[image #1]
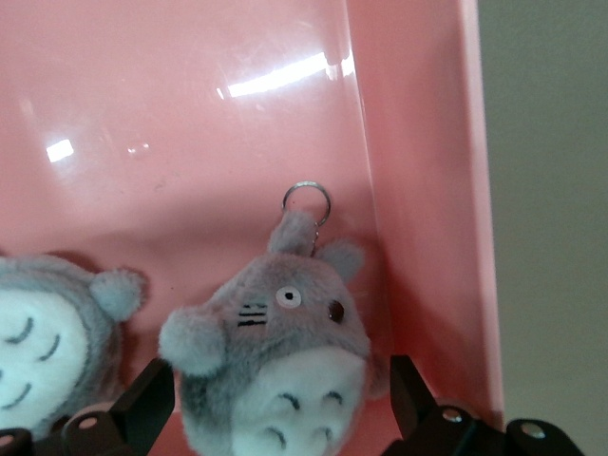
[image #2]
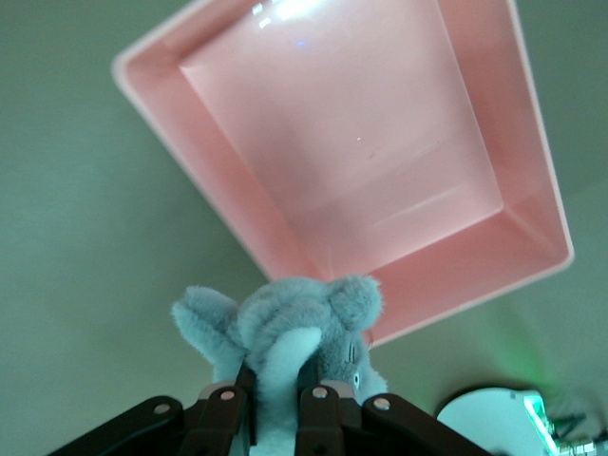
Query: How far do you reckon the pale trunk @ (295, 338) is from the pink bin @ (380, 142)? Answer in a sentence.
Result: Between the pale trunk @ (295, 338) and the pink bin @ (380, 142), the distance is 26.8cm.
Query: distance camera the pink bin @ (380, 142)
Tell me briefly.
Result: From the lens, the pink bin @ (380, 142) is about 36.0cm away.
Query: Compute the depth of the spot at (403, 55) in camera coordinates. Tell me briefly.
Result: The spot at (403, 55) sits 32.0cm from the camera.
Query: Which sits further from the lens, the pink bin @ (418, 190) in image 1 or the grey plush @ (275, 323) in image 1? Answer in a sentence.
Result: Between the grey plush @ (275, 323) in image 1 and the pink bin @ (418, 190) in image 1, the greater distance from the camera belongs to the grey plush.
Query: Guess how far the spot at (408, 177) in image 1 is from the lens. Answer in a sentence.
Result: From the look of it, the spot at (408, 177) in image 1 is 13.4cm from the camera.
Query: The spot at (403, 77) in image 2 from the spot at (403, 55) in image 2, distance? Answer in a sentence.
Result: Going straight from the spot at (403, 77) in image 2 to the spot at (403, 55) in image 2 covers 1.8cm.
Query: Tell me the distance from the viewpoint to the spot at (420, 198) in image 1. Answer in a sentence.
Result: From the lens, the spot at (420, 198) in image 1 is about 12.7cm away.
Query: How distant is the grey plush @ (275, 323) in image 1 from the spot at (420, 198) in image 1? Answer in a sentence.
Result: The estimated distance from the grey plush @ (275, 323) in image 1 to the spot at (420, 198) in image 1 is 7.5cm.
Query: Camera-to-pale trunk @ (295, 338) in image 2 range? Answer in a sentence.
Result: Relative to the camera, the pale trunk @ (295, 338) in image 2 sits at a depth of 13.6cm.
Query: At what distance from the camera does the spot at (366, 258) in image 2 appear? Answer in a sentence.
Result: Measured from the camera, the spot at (366, 258) in image 2 is 43.1cm away.
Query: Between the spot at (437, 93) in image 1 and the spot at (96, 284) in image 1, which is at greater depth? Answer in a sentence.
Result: Of the spot at (437, 93) in image 1 and the spot at (96, 284) in image 1, the one with the larger depth is the spot at (96, 284) in image 1.
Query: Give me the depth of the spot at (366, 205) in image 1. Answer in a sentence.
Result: The spot at (366, 205) in image 1 lies at roughly 18.9cm from the camera.
